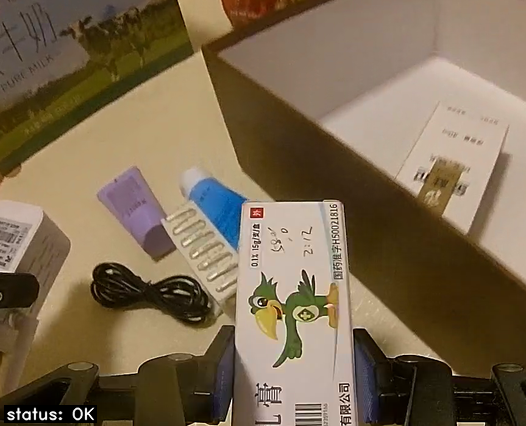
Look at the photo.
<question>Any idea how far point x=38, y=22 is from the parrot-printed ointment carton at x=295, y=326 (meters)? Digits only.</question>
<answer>0.420</answer>
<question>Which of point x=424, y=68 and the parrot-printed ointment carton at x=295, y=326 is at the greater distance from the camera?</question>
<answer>point x=424, y=68</answer>
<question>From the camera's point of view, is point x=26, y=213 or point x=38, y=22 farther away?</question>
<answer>point x=38, y=22</answer>
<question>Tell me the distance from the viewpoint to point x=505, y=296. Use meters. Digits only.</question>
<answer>0.151</answer>
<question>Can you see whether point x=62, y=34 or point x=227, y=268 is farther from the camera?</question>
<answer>point x=62, y=34</answer>
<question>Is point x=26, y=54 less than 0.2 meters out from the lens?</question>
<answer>no</answer>
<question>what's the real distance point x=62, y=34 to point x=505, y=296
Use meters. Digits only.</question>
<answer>0.454</answer>
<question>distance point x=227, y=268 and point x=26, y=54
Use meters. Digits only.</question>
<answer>0.326</answer>
